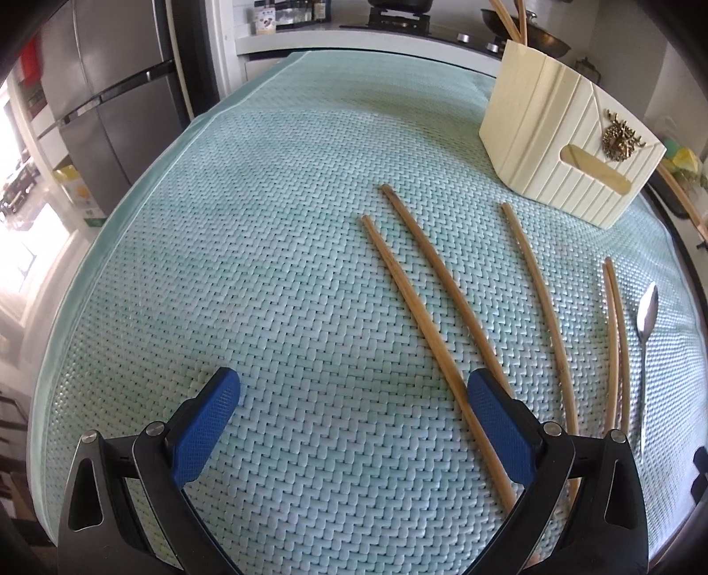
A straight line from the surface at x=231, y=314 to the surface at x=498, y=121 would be 11 in long.
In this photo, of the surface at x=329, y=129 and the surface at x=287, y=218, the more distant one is the surface at x=329, y=129.
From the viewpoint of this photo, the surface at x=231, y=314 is 5 in away.
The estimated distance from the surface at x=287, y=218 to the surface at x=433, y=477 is 6 in.
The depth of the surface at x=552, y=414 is 4 in.
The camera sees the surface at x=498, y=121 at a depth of 8 in.
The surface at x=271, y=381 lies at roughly 5 in from the camera.
